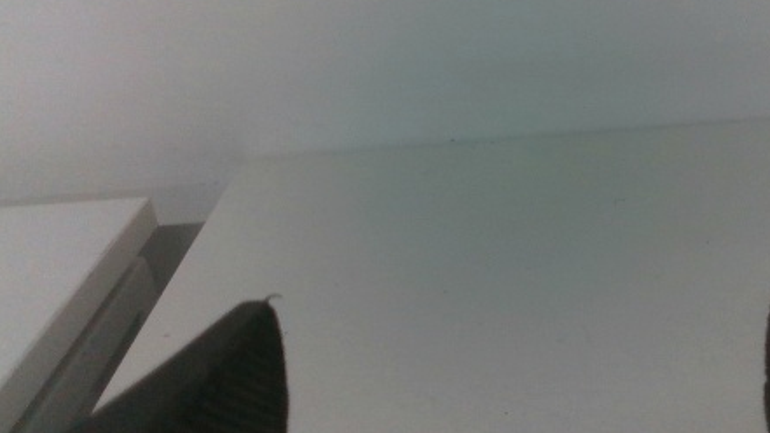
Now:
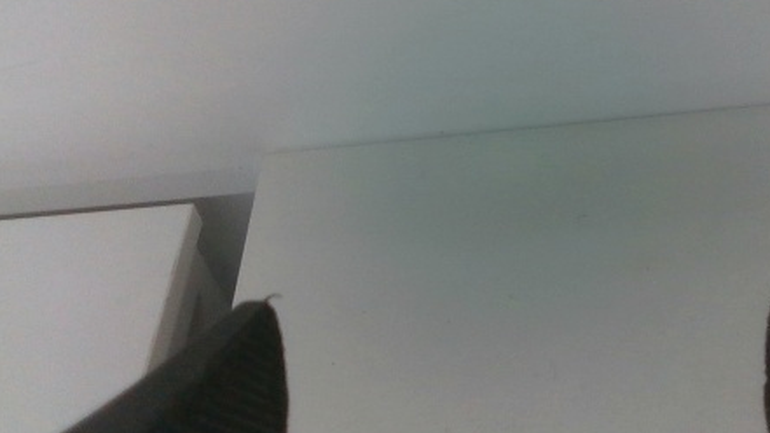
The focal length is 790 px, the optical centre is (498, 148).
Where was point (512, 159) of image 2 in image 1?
[518, 158]
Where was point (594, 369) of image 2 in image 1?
[624, 337]
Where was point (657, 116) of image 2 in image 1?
[688, 122]
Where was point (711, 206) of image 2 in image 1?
[763, 190]
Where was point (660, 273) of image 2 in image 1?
[706, 247]
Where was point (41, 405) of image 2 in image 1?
out of view
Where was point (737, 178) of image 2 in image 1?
out of view
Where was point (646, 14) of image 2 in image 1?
out of view
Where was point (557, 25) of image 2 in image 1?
out of view
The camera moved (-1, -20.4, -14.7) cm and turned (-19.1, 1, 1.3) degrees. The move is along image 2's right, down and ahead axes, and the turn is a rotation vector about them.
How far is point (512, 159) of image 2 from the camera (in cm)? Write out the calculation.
Same point in image 1: (518, 158)
Lens distortion: small
With the camera's turn undone = (518, 158) rotated by (19.1, -1, -1.3) degrees = (502, -115)
Parallax in y = -115 - 159 = -274 px
Pixels from centre = -115 - 148 = -263 px
Depth = (focal length * move down - pixels from centre * move ahead) / parallax = (790 * (-20.4) - (-263) * (-14.7)) / (-274) = (-16116 - 3866.1) / (-274) = -19982.1 / (-274) = 72.9 cm
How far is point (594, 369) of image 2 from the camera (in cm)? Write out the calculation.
Same point in image 1: (624, 337)
Lens distortion: small
With the camera's turn undone = (624, 337) rotated by (19.1, -1, -1.3) degrees = (608, 67)
Parallax in y = 67 - 369 = -302 px
Pixels from centre = 67 - 148 = -81 px
Depth = (focal length * move down - pixels from centre * move ahead) / parallax = (790 * (-20.4) - (-81) * (-14.7)) / (-302) = (-16116 - 1190.7) / (-302) = -17306.7 / (-302) = 57.3 cm
